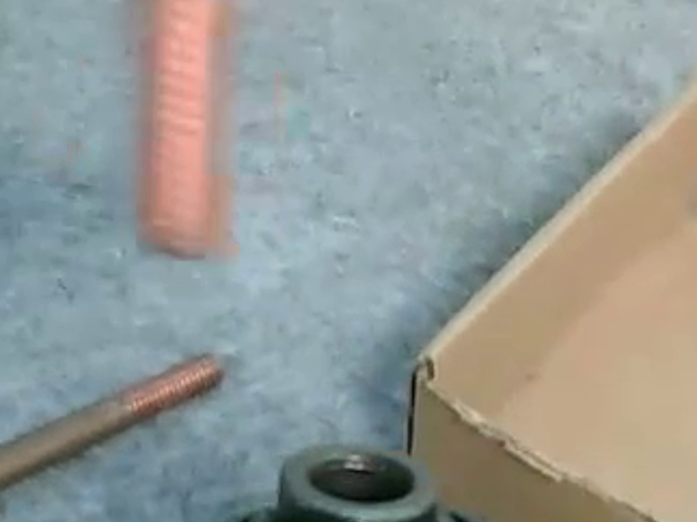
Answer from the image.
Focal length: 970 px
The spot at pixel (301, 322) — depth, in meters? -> around 0.284 m
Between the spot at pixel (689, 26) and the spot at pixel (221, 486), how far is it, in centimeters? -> around 28.4 cm
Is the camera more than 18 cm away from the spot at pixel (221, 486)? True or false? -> true
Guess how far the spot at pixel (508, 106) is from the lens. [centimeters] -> around 36.3 cm
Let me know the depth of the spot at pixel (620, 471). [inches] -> around 9.6 in
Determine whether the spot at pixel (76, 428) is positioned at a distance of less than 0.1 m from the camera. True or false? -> false
